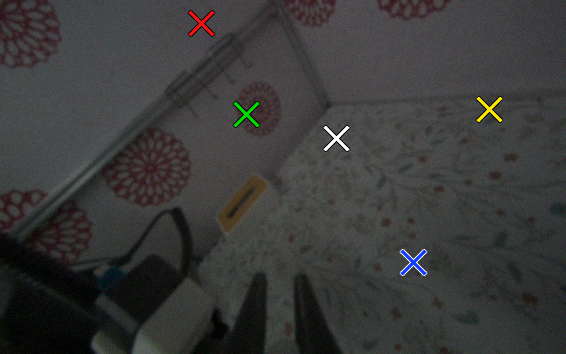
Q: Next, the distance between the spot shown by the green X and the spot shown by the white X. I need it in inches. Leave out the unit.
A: 12.0
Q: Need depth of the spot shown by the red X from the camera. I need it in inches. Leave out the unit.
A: 21.3
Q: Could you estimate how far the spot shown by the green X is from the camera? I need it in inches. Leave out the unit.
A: 26.3
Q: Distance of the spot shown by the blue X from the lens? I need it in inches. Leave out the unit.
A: 12.0
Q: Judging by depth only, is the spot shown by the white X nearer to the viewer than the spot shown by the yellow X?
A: No.
